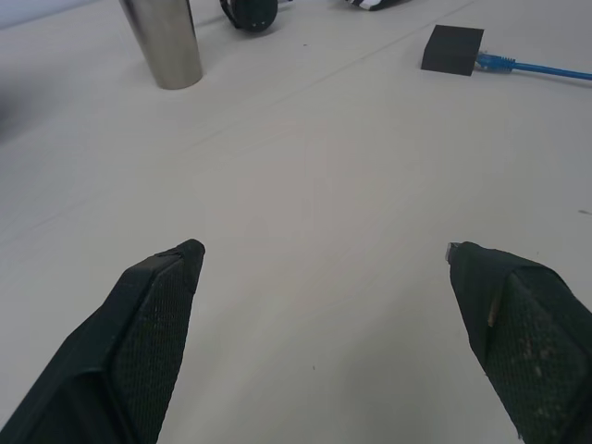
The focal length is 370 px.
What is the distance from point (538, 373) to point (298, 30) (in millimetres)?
431

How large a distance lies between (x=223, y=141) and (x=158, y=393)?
240mm

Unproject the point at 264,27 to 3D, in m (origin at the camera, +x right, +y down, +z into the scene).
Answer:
(-0.035, -0.219, 0.404)

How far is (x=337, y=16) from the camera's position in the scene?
0.432 metres

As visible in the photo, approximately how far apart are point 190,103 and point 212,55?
9.2cm

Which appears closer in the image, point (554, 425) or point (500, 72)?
point (554, 425)

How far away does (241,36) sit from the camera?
0.419 m

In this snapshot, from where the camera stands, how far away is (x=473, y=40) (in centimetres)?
32.3

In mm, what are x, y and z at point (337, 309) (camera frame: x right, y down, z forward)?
(18, 37, 159)

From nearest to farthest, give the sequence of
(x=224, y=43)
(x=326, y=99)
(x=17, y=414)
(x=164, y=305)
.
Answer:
(x=17, y=414) → (x=164, y=305) → (x=326, y=99) → (x=224, y=43)

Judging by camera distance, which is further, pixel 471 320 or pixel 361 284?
pixel 361 284

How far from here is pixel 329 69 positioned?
34.9 cm

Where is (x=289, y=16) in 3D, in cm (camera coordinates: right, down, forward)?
(-0.8, -25.5, 44.5)

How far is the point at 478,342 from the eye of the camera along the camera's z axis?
0.084 metres

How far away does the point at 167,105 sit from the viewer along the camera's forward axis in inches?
13.13

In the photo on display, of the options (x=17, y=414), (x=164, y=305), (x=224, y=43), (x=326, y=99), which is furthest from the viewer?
(x=224, y=43)

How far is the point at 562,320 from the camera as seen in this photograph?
0.198 ft

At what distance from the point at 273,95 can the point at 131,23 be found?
136mm

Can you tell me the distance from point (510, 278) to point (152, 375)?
7.2 cm

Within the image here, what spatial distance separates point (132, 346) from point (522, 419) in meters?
0.073

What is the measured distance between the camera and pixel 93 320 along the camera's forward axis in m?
0.063

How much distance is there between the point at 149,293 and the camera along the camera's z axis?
0.227 ft

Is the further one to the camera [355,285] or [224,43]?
[224,43]
